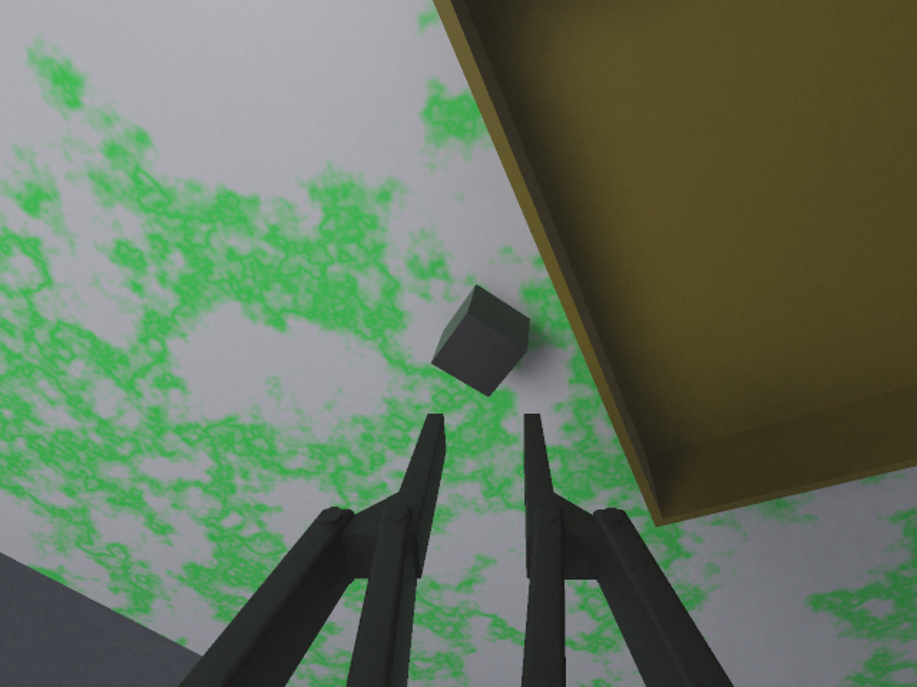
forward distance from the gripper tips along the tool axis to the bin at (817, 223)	107 mm.
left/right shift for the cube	Left by 5 mm.
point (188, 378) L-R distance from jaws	Left by 192 mm.
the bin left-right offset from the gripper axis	Right by 154 mm.
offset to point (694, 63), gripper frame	Right by 84 mm, up by 109 mm, forward by 108 mm.
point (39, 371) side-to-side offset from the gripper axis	Left by 288 mm.
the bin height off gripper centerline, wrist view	Up by 42 mm.
